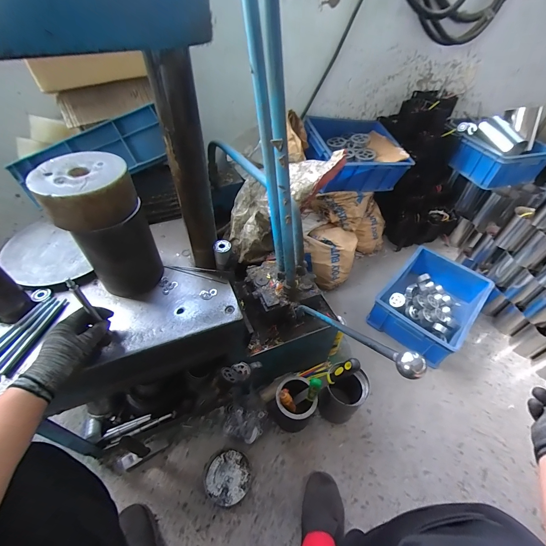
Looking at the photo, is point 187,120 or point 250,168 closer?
point 187,120

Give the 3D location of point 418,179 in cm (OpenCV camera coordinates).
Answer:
(65.7, -42.3, 129.0)

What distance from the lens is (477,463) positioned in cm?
80.4

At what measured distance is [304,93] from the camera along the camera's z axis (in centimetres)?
105.7

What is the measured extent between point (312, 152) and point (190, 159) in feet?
2.270

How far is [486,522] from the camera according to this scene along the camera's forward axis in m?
0.341

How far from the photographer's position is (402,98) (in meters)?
1.269

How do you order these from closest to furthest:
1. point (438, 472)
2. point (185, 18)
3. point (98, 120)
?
point (185, 18) < point (98, 120) < point (438, 472)

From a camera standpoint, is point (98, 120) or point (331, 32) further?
point (331, 32)

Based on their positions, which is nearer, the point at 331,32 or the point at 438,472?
the point at 438,472

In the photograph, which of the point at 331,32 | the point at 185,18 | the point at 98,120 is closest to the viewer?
the point at 185,18

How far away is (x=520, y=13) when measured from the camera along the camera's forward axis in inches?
47.20

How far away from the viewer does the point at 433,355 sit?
3.058ft

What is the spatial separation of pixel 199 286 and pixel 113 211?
0.234 m

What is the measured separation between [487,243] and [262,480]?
45.82 inches

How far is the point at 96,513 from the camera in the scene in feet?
1.392

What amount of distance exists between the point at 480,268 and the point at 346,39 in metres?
1.004

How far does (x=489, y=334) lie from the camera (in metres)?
1.100

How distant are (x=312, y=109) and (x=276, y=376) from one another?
1003mm

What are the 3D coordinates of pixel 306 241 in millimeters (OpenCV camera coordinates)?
(128, -123, 1105)

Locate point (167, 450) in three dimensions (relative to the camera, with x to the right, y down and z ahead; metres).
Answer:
(-0.295, 0.498, 0.799)

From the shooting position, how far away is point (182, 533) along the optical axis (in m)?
0.694

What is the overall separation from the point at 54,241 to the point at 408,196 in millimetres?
1353
